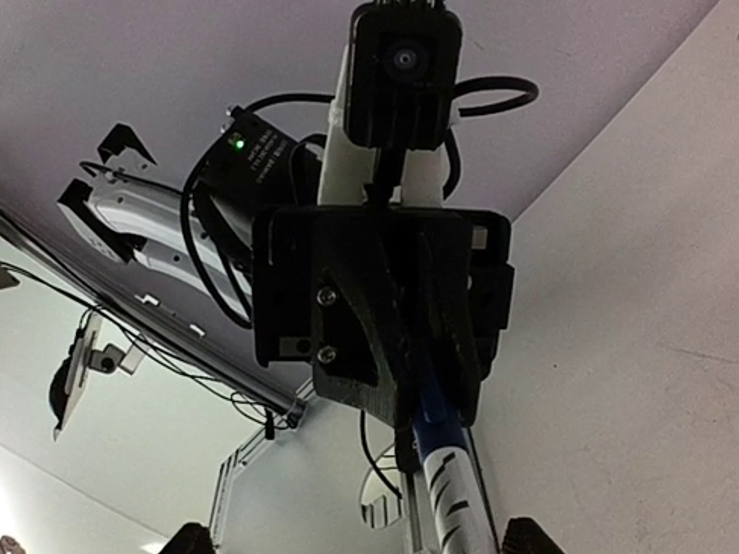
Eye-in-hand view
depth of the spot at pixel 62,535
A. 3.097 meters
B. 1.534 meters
B

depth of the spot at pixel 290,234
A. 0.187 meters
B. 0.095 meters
A

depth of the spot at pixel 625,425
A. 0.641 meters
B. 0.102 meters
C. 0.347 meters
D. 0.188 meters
C

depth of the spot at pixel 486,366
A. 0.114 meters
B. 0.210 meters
B

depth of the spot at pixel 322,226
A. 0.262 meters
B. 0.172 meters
B

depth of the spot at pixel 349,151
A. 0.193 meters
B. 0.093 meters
A

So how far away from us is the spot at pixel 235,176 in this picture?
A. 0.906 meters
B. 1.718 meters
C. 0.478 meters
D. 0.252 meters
D

